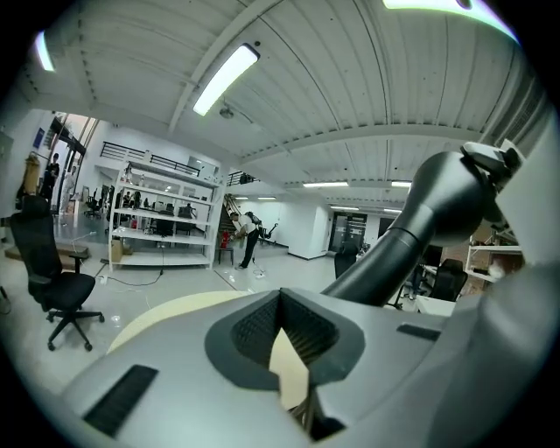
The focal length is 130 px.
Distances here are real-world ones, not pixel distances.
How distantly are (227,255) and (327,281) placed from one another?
10.095 feet

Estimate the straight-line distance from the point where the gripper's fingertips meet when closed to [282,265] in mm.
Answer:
4361

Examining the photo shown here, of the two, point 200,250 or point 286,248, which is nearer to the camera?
point 200,250

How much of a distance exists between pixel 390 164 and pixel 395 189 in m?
1.353

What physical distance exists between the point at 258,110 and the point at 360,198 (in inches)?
195.24

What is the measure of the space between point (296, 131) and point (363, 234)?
4.791 metres

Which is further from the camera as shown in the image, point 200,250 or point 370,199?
point 370,199

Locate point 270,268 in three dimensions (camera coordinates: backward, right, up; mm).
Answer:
(-3825, -262, -1296)

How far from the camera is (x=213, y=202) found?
2.987 metres

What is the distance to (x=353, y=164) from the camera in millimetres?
2776

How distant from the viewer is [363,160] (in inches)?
98.49

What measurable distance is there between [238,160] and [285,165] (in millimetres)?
1359

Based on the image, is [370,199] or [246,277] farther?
[370,199]

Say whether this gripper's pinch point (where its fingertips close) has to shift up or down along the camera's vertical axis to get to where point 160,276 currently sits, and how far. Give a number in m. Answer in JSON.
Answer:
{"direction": "down", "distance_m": 0.870}

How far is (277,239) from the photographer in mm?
6301

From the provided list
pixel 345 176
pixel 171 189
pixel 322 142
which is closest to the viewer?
pixel 322 142

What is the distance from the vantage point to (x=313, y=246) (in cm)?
539.1

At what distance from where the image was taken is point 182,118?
1829 mm

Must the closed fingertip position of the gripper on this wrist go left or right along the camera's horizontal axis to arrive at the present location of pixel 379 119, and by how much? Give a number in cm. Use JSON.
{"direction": "right", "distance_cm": 143.6}

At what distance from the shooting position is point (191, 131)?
230.6 cm

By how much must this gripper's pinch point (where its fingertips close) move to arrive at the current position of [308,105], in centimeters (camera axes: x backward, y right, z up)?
(-137.7, 40.3, 175.9)

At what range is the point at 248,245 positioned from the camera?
3199mm

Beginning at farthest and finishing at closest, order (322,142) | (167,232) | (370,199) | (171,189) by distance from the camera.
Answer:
1. (171,189)
2. (370,199)
3. (167,232)
4. (322,142)

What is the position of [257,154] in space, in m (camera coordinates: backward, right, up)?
(-3.071, -0.550, 1.769)

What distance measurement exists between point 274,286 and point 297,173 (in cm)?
336.5

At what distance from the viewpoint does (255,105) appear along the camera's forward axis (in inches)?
63.47

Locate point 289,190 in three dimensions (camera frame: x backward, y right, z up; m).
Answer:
(-5.296, 0.390, 1.411)
